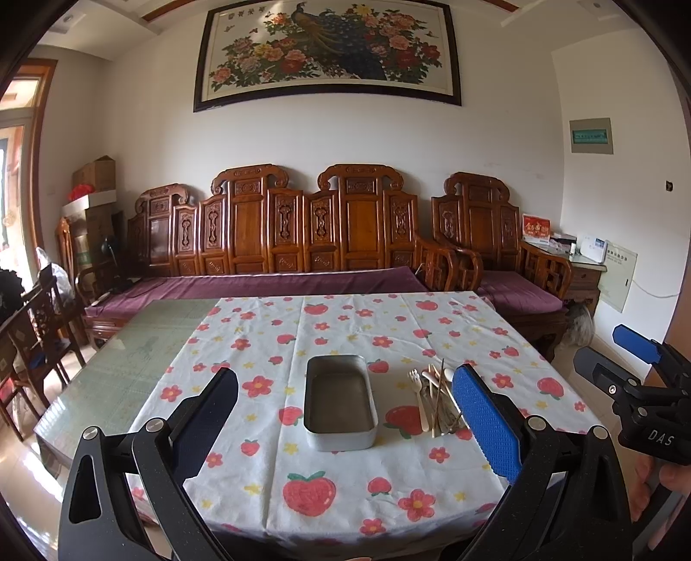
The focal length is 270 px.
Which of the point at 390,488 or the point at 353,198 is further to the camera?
the point at 353,198

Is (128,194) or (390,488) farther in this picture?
(128,194)

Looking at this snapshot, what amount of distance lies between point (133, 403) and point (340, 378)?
517mm

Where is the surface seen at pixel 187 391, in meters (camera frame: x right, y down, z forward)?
(-0.371, 0.235, 0.508)

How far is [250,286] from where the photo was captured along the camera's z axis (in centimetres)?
141.5

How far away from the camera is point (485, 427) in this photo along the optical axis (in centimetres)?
7.6

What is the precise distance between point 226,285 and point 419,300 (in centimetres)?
108.0

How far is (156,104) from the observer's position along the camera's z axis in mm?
1295

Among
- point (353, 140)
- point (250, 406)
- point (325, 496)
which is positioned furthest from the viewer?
point (353, 140)

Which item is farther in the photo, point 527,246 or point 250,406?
point 527,246

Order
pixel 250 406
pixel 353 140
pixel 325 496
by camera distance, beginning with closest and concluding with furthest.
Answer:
pixel 325 496 < pixel 250 406 < pixel 353 140

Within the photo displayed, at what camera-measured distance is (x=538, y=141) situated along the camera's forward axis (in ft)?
4.83

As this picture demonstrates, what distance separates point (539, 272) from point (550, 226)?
57.1cm

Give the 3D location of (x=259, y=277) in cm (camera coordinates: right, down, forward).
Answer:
(-53.2, -8.2, 157.9)

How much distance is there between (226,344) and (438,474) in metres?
0.63

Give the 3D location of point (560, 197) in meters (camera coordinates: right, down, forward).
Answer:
(1.853, -0.805, 1.632)

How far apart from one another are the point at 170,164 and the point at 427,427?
218.1 centimetres

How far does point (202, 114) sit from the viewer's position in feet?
4.56

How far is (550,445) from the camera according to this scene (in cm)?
5.1

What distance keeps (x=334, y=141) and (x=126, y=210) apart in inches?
71.02

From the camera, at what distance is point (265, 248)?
165.5cm

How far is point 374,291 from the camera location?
130.8cm

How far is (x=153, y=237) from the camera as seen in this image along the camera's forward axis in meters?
1.63
